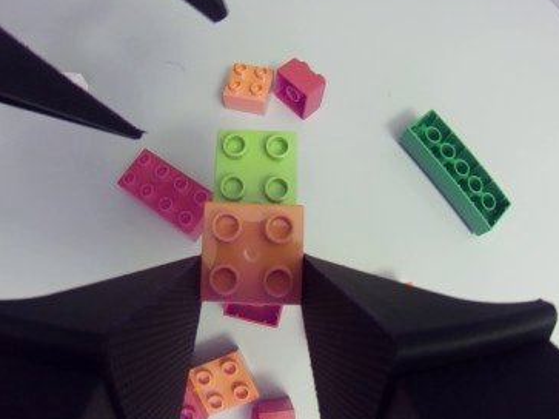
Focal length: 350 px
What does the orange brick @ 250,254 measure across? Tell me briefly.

Looks like 3.2cm.

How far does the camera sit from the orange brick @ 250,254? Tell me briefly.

The camera is 10.7cm from the orange brick @ 250,254.

